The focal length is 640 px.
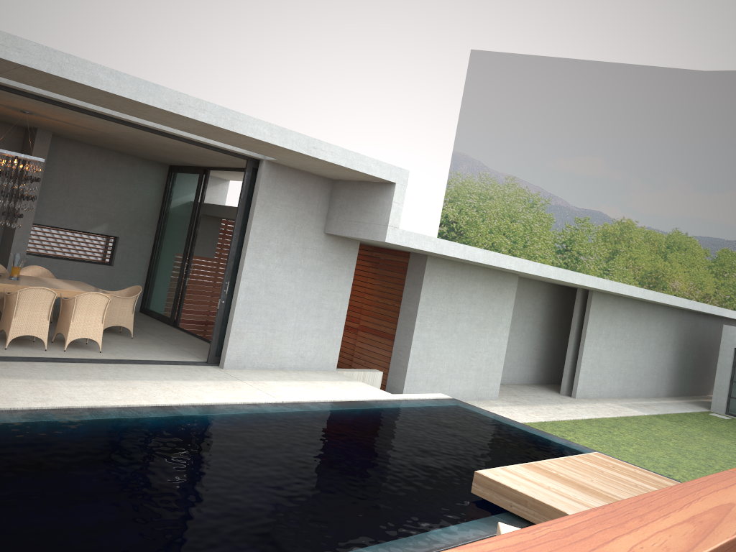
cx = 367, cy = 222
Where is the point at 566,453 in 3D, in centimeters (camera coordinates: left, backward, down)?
(-265, -847, 307)

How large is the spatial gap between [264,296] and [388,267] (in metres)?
4.19

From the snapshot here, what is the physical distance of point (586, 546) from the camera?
0.78 meters

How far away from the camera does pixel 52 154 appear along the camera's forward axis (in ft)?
40.2

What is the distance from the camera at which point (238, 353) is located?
983 cm

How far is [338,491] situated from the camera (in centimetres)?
558

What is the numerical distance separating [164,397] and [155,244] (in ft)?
22.2

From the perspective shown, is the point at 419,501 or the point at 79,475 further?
the point at 419,501

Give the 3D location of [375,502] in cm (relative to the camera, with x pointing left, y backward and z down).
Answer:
(-7, -550, 242)

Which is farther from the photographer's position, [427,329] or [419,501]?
[427,329]

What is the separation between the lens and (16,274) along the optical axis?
15.6 meters

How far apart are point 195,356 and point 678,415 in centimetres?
1442

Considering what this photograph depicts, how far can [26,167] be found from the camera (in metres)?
9.29

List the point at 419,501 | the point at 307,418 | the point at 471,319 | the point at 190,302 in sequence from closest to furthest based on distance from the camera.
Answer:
1. the point at 419,501
2. the point at 307,418
3. the point at 471,319
4. the point at 190,302

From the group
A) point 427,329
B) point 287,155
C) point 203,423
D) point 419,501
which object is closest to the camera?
point 419,501

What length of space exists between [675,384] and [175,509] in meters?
21.5

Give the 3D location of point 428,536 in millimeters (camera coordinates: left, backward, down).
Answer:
(-471, -4983, 2462)

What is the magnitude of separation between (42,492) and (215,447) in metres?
1.83

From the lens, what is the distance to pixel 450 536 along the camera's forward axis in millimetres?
5062

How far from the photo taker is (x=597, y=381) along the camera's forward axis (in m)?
18.1

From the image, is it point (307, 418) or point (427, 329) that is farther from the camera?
point (427, 329)

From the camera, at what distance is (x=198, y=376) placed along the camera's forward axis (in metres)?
8.85

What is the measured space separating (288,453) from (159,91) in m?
4.12
